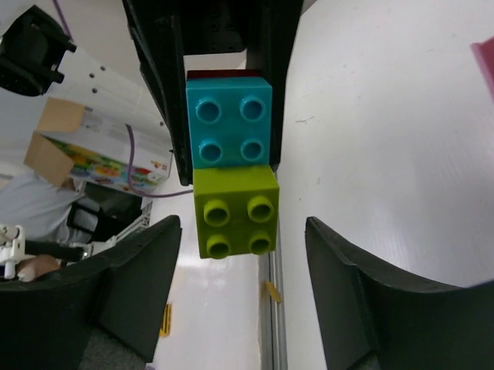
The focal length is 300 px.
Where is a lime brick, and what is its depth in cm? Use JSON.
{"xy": [235, 198], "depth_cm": 11.0}
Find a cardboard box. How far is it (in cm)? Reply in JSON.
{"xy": [78, 142], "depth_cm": 76.9}
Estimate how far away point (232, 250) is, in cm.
12.1
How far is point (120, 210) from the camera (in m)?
2.560
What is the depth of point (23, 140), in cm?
239.3
